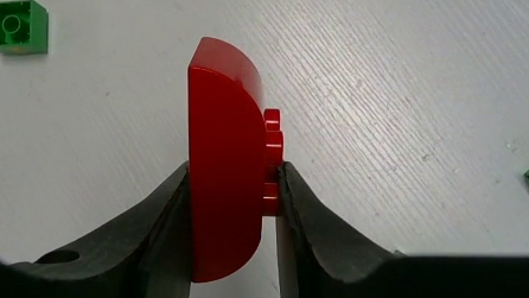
[request] If the two objects were slid sideways until they lined up along the camera's line of sight, which would block the other from view, the green brick located at [18, 24] or the red curved lego located at [235, 143]?
[reply] the red curved lego
[request] If a tool must reach the red curved lego located at [235, 143] from the side facing the green brick located at [18, 24], is that left or right, from the camera's view?
[reply] left
[request] Going by the picture, should the green brick located at [18, 24] be shifted left or right to make it more off-centre?
[reply] left
[request] A shout from the camera bounces off each object. Which of the red curved lego located at [235, 143] or the green brick located at [18, 24] sends its echo back quicker?
[reply] the red curved lego
[request] With y pointing up, when moving the mouse from the green brick located at [18, 24] to the red curved lego located at [235, 143], is the vertical offset negative or positive?
[reply] negative
